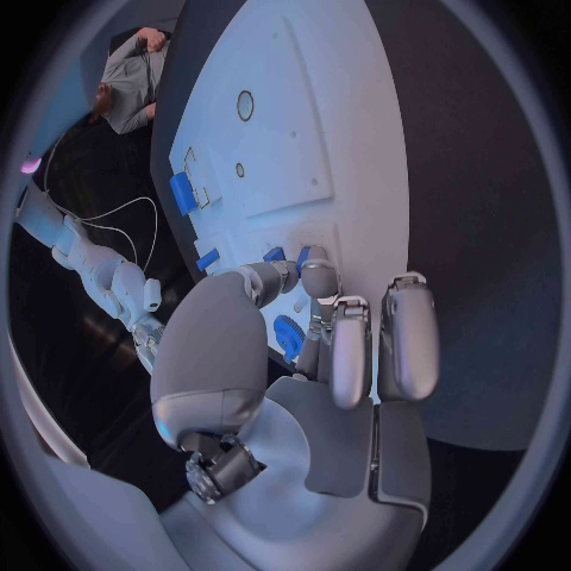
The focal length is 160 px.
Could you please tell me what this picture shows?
It shows a robotic hand reaching toward blue parts on a white surface, seen through a round wide-angle view.

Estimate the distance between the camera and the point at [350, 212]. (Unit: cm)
10.4 centimetres.

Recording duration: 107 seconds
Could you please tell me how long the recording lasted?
107 seconds

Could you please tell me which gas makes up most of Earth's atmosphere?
Nitrogen makes up most of Earth's atmosphere.

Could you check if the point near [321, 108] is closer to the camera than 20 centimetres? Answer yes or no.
Yes.

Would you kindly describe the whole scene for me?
A grey robotic hand with jointed fingers reaches over a white surface holding several blue parts. Another robotic arm is at the left, and a person in a grey top is near the upper left. The surroundings are mostly dark, and the view has a round, wide-angle frame.

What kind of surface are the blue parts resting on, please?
A smooth white surface

